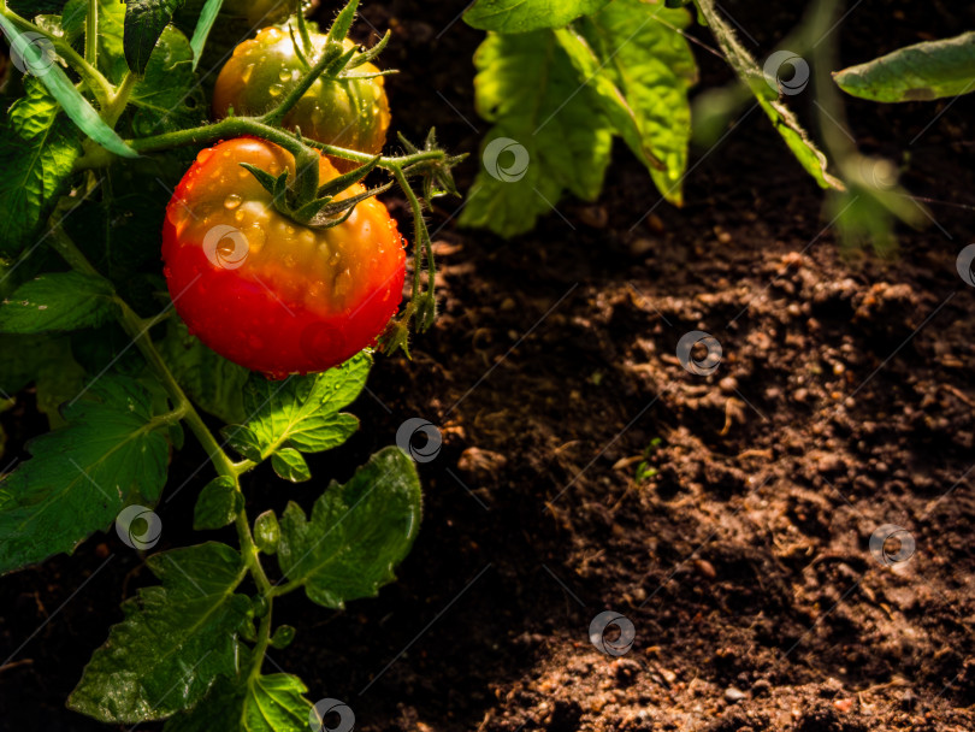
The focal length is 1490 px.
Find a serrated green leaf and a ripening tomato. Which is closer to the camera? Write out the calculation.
Serrated green leaf: pixel (532, 134), depth: about 57.7 cm
Ripening tomato: pixel (276, 265), depth: about 39.9 cm
Comparison: 39.9 < 57.7
Closer to the camera: ripening tomato
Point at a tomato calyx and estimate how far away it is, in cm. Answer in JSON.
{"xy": [317, 196], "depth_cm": 40.1}
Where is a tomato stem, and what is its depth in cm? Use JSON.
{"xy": [193, 421], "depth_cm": 44.4}
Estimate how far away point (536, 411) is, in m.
0.533
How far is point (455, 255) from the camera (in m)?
0.573
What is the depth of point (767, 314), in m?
0.565
